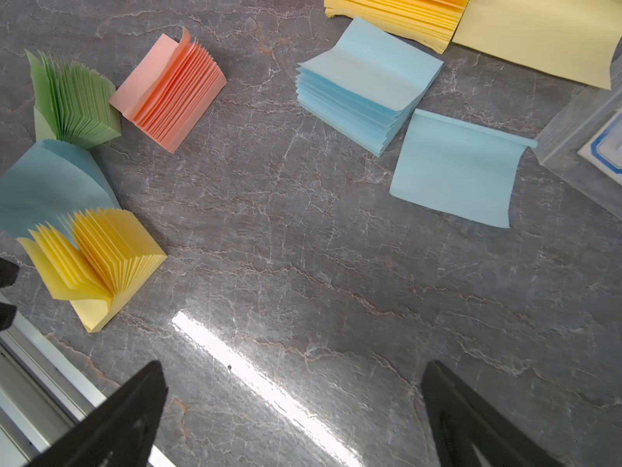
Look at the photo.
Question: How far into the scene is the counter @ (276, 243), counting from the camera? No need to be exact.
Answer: About 20 cm from the camera.

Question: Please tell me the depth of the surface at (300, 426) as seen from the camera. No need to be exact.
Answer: Approximately 18 cm.

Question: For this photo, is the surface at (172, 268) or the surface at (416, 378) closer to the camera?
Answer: The surface at (416, 378) sits closer.

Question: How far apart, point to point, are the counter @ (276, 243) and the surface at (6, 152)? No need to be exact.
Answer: Close to 30 cm.

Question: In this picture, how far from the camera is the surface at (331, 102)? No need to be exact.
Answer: Close to 19 cm.

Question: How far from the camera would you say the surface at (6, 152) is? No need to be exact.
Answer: 24 cm or so.

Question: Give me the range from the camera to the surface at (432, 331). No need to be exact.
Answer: The surface at (432, 331) sits about 18 cm away.

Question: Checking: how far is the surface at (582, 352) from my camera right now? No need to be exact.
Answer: It's roughly 17 cm from the lens.

